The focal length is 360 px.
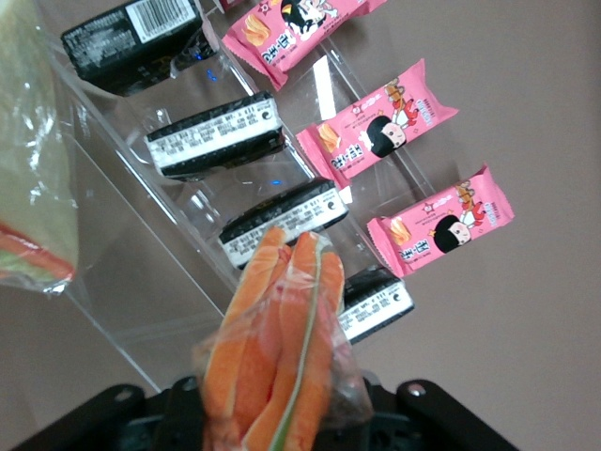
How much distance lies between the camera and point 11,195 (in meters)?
0.132

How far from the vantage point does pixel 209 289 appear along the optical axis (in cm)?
35.2

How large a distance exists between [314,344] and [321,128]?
0.639 feet

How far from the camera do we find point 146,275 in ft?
1.133

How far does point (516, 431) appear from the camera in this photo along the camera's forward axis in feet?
1.322

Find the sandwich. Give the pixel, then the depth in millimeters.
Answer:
(278, 338), 127 millimeters

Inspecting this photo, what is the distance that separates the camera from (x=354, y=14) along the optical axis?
0.905ft

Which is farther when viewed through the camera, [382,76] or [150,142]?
[382,76]

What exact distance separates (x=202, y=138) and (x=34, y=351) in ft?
0.999

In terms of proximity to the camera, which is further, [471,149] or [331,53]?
[471,149]

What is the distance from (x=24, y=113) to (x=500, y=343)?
441 millimetres

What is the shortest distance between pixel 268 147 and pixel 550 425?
44.8 centimetres

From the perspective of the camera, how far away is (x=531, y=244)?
37.7 centimetres

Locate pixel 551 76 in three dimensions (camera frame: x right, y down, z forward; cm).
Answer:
(24.6, -14.9, 35.6)

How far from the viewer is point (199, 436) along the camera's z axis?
7.9 cm

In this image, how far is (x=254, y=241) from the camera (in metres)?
0.206

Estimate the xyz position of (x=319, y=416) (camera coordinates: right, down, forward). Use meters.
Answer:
(0.004, 0.053, 0.100)
